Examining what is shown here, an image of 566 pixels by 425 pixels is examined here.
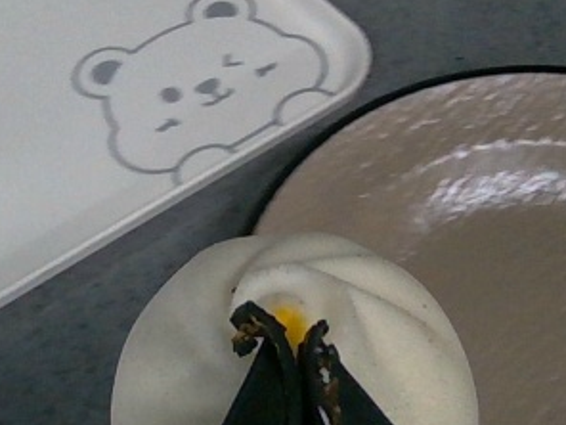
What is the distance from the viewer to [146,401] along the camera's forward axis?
11.3cm

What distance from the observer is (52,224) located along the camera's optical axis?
1.048 ft

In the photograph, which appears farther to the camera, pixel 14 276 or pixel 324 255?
pixel 14 276

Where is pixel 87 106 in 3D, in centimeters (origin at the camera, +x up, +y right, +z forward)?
(5.2, -9.5, 36.4)

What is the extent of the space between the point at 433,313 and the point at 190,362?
41 mm

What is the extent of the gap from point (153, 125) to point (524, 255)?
0.566ft

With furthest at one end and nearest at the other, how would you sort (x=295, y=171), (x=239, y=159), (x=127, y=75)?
1. (x=127, y=75)
2. (x=239, y=159)
3. (x=295, y=171)

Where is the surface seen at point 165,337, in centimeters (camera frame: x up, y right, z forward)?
(-1.9, -1.8, 11.5)

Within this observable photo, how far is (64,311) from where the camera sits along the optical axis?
0.295m

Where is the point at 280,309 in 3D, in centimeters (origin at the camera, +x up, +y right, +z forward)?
(-1.3, -0.1, 10.6)

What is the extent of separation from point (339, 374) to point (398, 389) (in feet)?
0.077

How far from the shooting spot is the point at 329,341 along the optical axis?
0.107 meters

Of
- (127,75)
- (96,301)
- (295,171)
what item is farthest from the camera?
(127,75)

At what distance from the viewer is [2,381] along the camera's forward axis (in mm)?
277

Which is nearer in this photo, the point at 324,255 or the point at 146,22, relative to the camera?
the point at 324,255

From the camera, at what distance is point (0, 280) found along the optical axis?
0.992 ft

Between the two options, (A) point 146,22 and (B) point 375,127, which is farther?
(A) point 146,22

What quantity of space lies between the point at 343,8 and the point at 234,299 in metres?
0.311

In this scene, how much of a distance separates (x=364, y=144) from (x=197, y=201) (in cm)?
8.1

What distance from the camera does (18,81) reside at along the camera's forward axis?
1.231 ft

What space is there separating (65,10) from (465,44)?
21.0 cm

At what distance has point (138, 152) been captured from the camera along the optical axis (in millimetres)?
344

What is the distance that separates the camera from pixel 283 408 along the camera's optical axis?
84 mm
